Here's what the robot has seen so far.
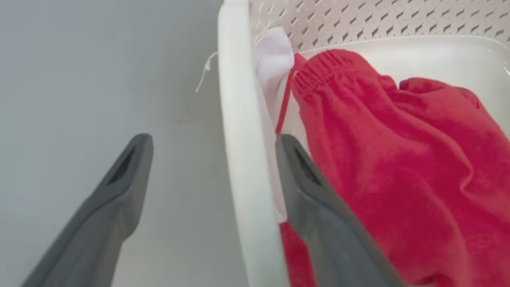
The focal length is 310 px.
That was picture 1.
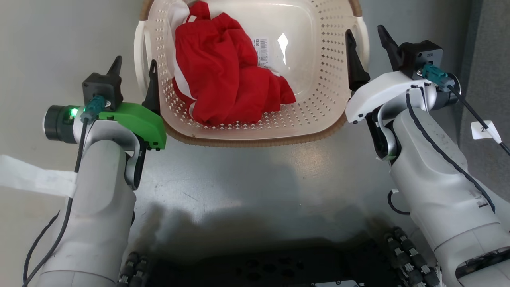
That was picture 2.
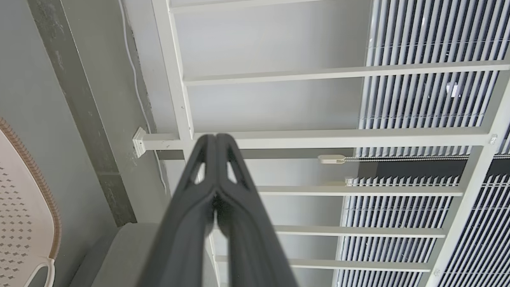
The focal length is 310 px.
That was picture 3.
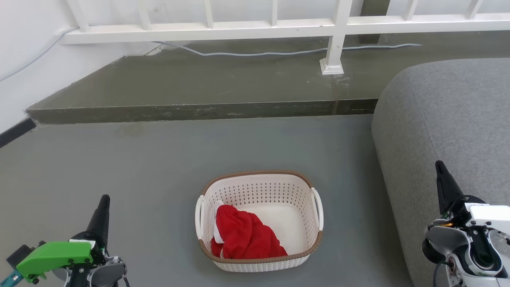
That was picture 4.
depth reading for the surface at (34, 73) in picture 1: 0.229 metres
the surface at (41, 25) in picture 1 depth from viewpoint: 0.235 metres
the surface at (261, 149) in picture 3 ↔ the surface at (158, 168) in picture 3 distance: 0.400 metres
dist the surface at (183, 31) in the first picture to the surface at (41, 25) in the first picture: 0.123 metres
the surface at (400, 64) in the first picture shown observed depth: 0.253 metres
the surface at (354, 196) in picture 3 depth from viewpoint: 1.168 metres
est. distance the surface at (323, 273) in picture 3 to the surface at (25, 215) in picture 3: 1.207 metres
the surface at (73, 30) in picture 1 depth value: 0.240 metres
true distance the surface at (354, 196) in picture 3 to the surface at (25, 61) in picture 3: 1.073 metres
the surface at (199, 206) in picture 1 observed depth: 0.241 metres
